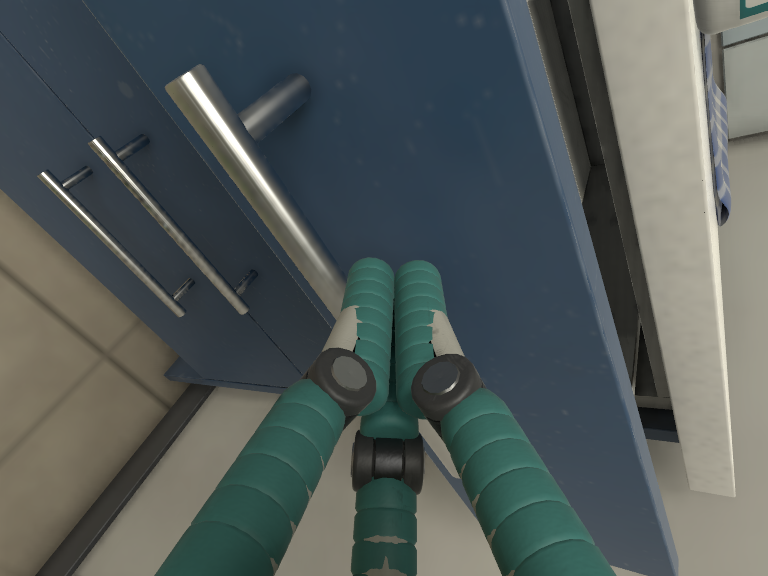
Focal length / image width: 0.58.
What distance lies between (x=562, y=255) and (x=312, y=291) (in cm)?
12.9

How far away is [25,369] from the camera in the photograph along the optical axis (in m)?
0.733

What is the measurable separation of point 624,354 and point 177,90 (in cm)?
41.2

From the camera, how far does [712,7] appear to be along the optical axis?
0.678 ft

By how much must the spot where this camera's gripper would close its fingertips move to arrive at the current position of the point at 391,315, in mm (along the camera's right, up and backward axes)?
(-1, -2, 13)

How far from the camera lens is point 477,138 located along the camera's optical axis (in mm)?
138

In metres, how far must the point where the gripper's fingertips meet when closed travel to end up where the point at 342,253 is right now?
0.081

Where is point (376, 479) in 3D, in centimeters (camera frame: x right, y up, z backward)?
(-0.2, -4.3, -10.0)

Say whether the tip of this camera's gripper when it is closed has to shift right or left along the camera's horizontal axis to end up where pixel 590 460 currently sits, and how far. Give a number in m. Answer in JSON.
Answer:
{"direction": "right", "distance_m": 0.108}

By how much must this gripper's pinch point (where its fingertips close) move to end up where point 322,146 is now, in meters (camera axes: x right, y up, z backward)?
(-0.025, 0.057, -0.036)

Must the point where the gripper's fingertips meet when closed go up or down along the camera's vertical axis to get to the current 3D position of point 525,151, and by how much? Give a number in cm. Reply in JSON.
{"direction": "up", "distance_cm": 4.6}

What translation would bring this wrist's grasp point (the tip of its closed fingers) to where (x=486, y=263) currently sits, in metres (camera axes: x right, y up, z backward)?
(0.037, 0.015, -0.043)

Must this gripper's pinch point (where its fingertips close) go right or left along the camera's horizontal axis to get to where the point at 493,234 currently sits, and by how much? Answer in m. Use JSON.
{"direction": "right", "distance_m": 0.037}

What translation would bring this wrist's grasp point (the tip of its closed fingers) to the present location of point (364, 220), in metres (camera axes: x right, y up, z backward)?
(-0.011, 0.033, -0.054)

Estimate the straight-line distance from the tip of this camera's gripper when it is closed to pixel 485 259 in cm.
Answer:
5.7

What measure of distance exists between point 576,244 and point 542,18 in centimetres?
47.6

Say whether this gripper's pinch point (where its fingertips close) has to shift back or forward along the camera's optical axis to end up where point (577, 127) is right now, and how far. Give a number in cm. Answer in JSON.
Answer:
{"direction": "forward", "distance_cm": 47.9}

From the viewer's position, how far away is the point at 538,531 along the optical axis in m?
0.062

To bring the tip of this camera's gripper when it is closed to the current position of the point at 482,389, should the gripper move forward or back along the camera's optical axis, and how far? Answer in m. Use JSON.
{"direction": "back", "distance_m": 0.043}

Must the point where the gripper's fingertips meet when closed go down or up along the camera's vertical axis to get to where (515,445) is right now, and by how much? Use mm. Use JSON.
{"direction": "down", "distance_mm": 20}
